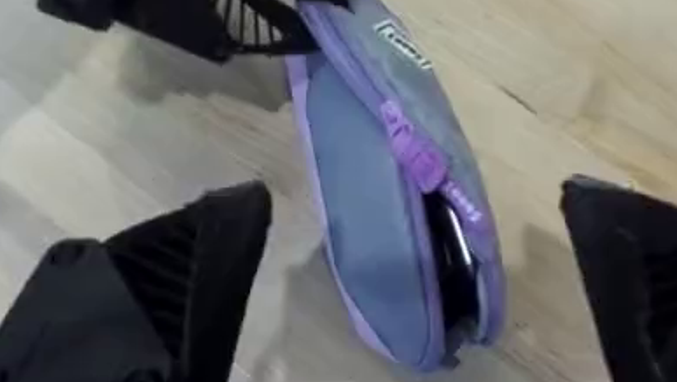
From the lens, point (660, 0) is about 0.395 m away.
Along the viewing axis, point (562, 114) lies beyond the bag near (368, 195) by 0.076 m.
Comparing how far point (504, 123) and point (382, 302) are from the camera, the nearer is point (382, 302).
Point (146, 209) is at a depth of 0.401 m.
